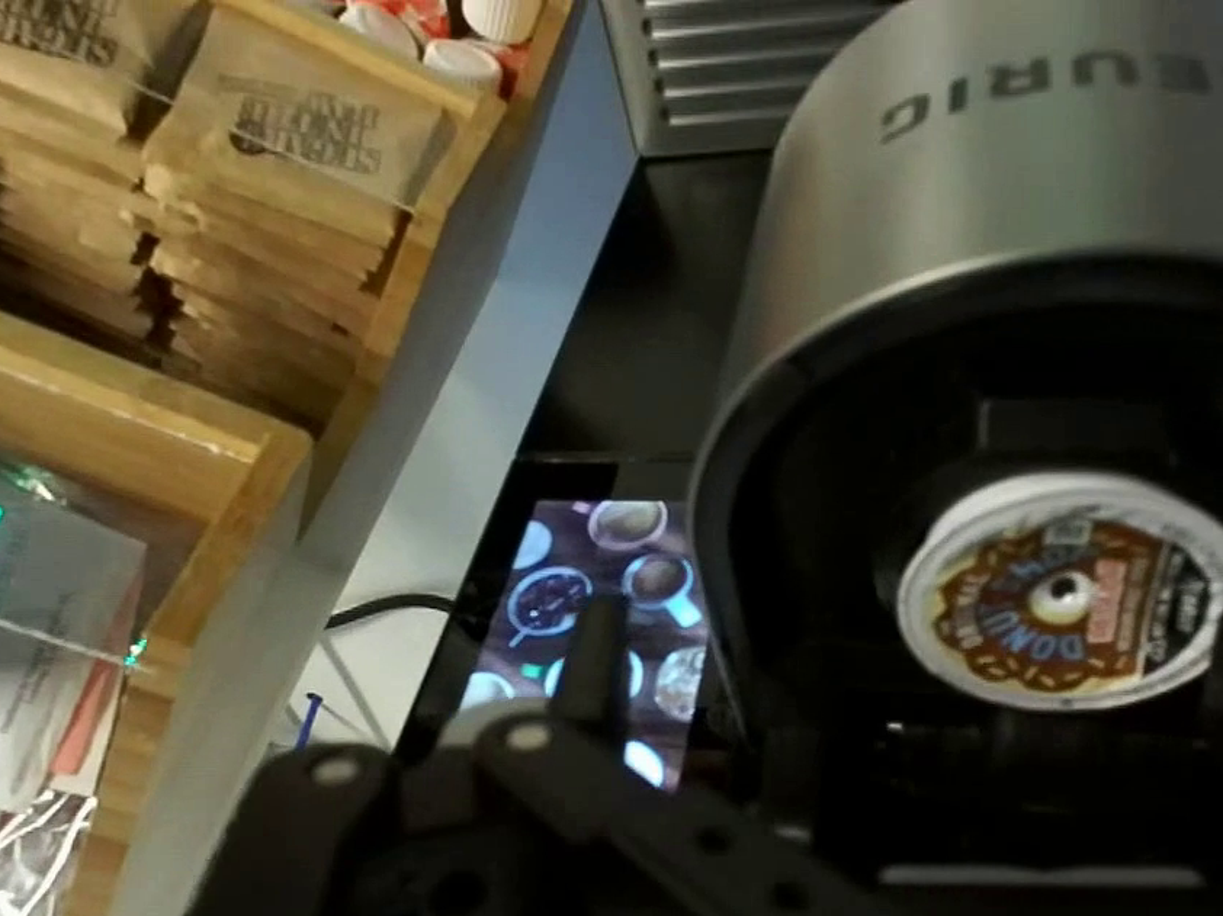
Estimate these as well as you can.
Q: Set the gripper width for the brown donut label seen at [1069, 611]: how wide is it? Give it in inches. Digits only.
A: 1.6
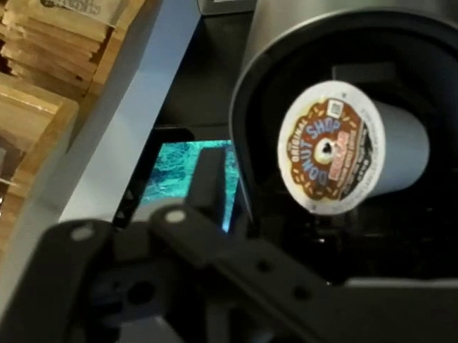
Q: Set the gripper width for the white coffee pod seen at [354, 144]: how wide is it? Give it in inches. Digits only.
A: 2.3
